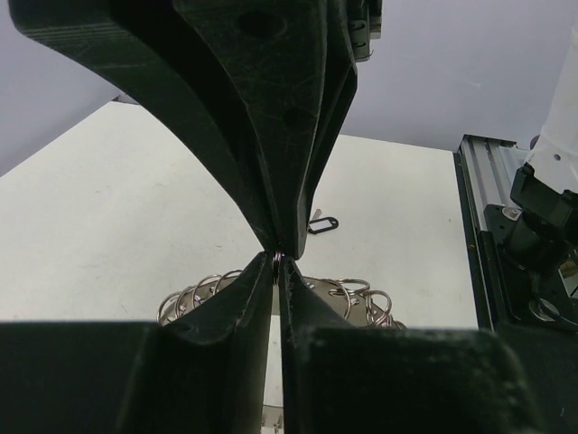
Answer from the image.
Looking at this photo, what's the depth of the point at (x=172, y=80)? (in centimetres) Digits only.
7.6
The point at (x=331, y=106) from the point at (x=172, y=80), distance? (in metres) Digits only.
0.059
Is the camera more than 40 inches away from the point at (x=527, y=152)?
No.
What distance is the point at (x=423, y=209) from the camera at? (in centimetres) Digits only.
52.1
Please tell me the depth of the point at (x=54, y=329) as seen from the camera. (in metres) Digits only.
0.034
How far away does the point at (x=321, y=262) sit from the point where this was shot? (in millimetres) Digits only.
442
